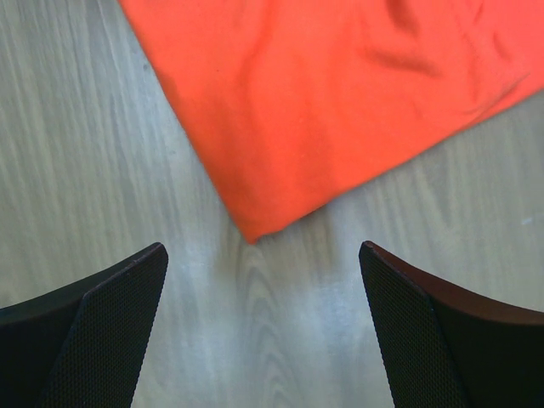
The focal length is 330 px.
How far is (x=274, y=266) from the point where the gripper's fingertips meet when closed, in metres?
0.079

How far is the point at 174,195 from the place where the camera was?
8.79 inches

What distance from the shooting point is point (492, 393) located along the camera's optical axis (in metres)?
0.062

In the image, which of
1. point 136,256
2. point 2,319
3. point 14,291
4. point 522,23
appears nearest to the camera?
point 2,319

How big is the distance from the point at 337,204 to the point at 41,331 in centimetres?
18.2

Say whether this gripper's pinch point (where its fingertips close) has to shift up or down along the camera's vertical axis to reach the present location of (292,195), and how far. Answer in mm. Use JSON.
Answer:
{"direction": "up", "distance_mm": 26}

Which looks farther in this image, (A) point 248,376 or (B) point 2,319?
(A) point 248,376

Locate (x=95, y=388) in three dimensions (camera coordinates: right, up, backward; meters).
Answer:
(-0.049, -0.050, -0.090)

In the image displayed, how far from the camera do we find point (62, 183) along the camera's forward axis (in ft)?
0.730

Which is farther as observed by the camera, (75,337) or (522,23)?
(522,23)

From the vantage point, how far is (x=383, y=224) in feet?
0.738

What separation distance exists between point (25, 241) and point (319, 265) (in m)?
0.200

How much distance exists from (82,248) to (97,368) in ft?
0.512

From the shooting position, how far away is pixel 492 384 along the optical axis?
0.199 feet

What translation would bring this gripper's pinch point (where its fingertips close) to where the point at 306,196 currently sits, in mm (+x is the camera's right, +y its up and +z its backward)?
(26, 25, -55)

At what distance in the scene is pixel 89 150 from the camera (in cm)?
22.2

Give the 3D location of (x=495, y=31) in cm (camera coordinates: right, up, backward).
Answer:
(13.5, 10.6, -20.1)

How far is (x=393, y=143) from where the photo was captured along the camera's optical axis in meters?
0.210

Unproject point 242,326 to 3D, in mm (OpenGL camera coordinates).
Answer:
(-21, -82, -226)

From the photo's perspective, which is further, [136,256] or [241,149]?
[241,149]

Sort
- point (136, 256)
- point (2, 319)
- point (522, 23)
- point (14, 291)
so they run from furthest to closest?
1. point (14, 291)
2. point (522, 23)
3. point (136, 256)
4. point (2, 319)

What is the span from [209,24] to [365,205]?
15.5cm

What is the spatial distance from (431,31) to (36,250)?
0.290 metres

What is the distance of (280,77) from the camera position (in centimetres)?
20.9

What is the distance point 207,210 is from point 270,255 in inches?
2.04

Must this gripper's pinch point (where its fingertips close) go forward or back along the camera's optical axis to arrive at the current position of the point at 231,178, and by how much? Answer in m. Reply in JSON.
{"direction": "forward", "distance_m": 0.059}

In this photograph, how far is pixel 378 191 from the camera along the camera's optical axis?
224 mm
